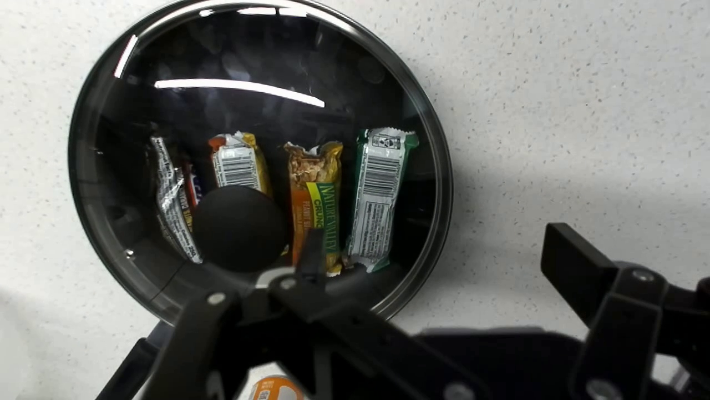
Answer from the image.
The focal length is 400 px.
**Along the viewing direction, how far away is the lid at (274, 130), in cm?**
34.0

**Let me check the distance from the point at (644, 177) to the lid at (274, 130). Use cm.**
31.8

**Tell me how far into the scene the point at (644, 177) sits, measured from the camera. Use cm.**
34.7

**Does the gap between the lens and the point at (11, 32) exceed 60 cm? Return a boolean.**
false

